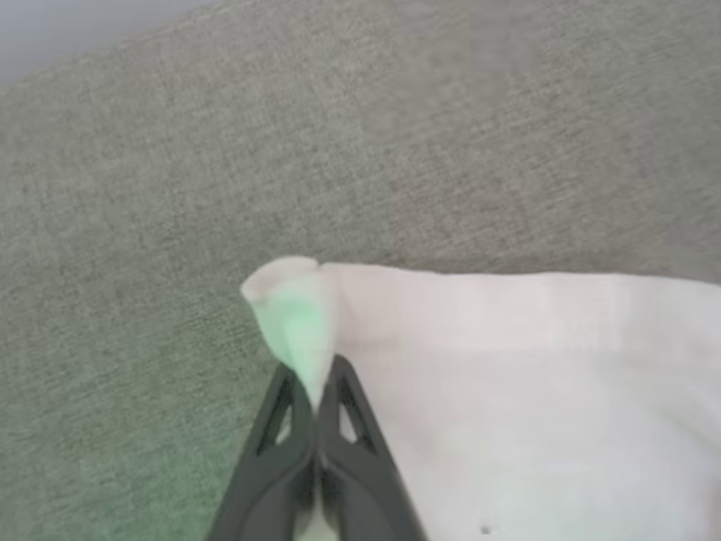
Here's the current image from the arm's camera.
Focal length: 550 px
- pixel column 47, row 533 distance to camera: 12.6 cm
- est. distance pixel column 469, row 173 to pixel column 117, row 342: 10.5 cm
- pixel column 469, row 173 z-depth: 15.5 cm
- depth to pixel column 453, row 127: 15.9 cm
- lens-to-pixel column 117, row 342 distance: 13.8 cm
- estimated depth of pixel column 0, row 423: 13.1 cm
